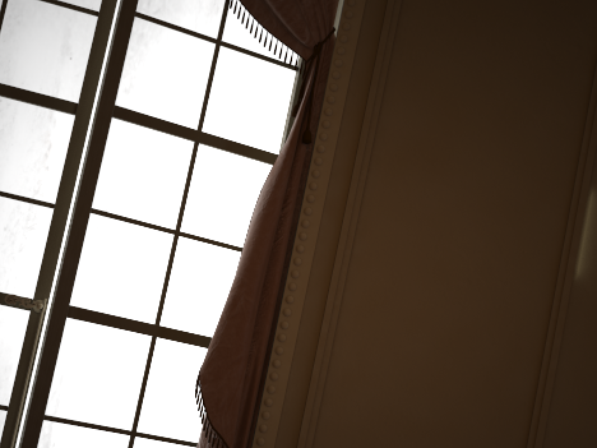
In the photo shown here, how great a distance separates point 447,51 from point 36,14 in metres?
1.27

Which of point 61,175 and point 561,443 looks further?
point 61,175

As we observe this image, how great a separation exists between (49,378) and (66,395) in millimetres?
79

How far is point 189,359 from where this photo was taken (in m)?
3.51

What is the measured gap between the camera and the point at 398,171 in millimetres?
3432

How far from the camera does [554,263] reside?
10.9 feet

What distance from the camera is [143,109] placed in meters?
3.51

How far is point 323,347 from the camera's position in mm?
3323

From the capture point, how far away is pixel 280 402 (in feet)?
10.9

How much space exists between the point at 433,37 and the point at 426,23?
0.05 m

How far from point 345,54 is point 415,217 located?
1.79ft

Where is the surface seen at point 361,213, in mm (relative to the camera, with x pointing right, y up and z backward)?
(191, 30, -3413)

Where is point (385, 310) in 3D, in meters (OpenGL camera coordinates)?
(0.26, -0.26, -3.36)

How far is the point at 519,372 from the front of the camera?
3.29m

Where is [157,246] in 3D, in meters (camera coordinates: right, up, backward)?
(-0.43, -0.07, -3.50)

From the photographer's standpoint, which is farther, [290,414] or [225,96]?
[225,96]

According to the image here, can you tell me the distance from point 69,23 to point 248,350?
118 cm

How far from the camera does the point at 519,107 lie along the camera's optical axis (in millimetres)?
3439

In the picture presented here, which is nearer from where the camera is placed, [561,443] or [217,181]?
[561,443]

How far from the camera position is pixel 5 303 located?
3.42 metres

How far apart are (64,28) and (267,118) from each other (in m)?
0.69
